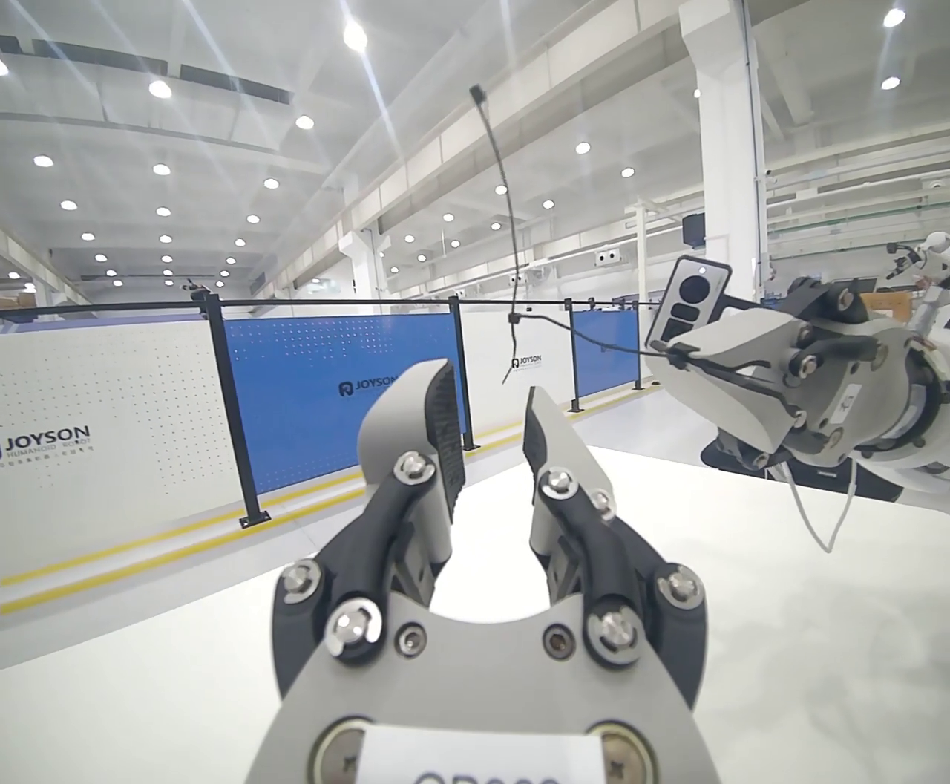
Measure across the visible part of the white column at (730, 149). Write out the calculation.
Physical size ≈ 66.6 cm
Endpoints: (701, 152), (762, 146)
Size in pixels = sqrt((762 - 701)^2 + (152 - 146)^2) = 61 px
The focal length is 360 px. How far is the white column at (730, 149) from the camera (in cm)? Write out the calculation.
Depth = focal length * physical size / size in pixels = 360 * 66.6 / 61 = 393.0 cm
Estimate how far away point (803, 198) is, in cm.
426.3
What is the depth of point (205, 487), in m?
1.756
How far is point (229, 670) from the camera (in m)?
0.279
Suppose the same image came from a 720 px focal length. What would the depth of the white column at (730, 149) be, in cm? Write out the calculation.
Depth = focal length * physical size / size in pixels = 720 * 66.6 / 61 = 786.1 cm
